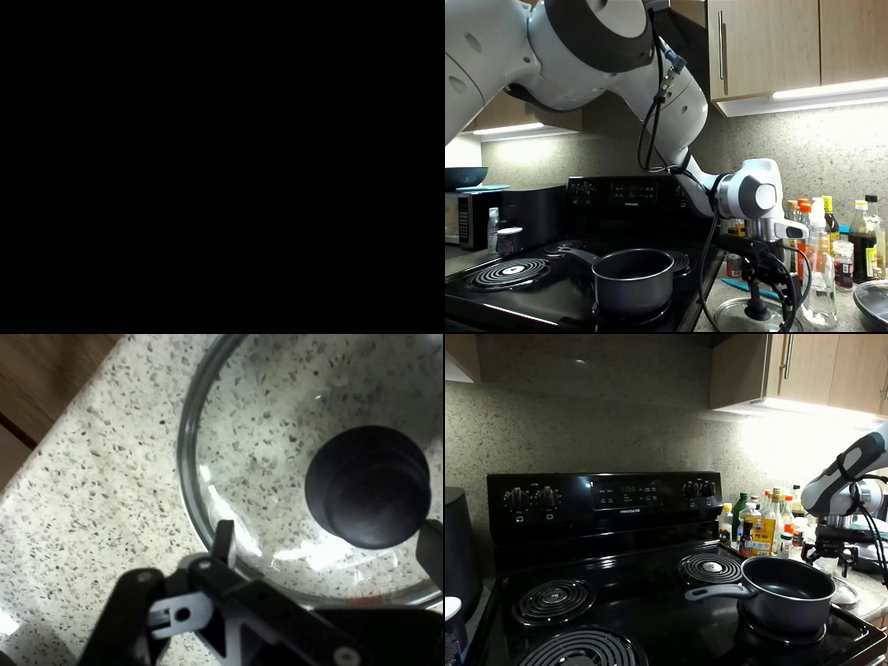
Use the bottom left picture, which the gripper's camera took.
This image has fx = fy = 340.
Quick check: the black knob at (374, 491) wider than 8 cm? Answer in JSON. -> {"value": false}
